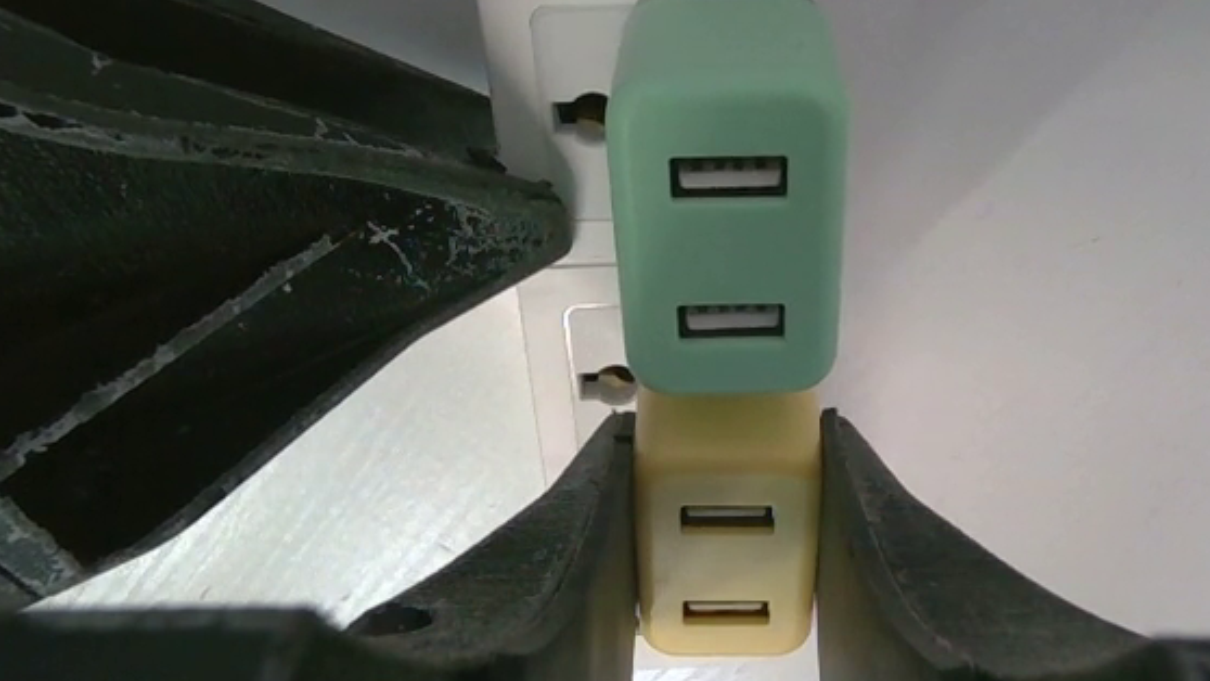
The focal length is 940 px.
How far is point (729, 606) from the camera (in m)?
0.135
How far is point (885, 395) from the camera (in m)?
0.208
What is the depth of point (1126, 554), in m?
0.239
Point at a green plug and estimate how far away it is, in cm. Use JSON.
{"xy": [727, 194], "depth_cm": 10.0}
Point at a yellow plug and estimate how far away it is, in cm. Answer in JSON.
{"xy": [725, 551], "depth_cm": 12.7}
